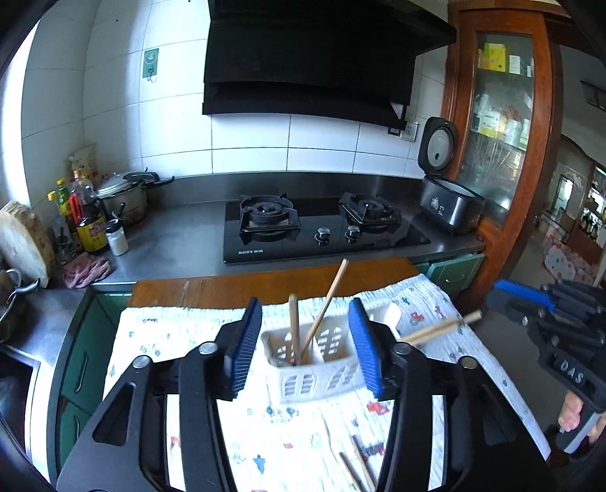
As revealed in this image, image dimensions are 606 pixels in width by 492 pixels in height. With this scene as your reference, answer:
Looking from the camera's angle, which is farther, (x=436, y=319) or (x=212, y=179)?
(x=212, y=179)

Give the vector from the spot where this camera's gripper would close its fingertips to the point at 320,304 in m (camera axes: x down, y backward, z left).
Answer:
(0.094, -0.364, -0.033)

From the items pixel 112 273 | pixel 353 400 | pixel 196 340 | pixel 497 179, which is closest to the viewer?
pixel 353 400

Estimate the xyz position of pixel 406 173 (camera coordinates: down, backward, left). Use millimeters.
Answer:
(-396, -1172, -557)

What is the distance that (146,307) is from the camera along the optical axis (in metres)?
0.420

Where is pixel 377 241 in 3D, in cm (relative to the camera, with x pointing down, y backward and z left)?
(-1.0, -78.7, -25.0)

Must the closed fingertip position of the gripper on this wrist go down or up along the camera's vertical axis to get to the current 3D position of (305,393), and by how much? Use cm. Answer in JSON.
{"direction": "down", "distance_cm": 17.3}

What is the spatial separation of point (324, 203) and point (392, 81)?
65.0 cm

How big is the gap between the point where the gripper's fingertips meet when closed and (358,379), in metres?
0.254

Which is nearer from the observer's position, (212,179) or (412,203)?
(212,179)

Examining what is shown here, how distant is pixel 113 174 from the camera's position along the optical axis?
689 mm

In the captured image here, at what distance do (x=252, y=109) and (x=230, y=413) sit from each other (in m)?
0.922

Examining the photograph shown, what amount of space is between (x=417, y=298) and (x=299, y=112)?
78.4 centimetres

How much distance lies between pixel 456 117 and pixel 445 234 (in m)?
0.681

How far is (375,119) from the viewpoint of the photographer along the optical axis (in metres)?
0.907

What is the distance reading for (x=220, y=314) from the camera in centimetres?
44.5

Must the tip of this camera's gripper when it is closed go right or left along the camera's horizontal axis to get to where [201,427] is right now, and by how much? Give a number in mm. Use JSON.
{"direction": "left", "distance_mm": 28}

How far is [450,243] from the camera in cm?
84.1

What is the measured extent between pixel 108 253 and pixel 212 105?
645 mm

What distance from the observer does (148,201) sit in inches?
33.38

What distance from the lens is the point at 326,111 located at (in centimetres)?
84.5

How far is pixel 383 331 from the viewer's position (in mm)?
94

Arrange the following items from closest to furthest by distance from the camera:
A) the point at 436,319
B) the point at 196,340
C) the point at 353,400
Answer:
the point at 353,400 → the point at 196,340 → the point at 436,319

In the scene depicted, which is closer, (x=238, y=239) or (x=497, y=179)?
(x=238, y=239)

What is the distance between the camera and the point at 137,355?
0.321 metres

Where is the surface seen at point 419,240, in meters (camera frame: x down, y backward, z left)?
(-0.014, -0.823, -0.437)

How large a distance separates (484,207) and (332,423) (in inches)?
46.28
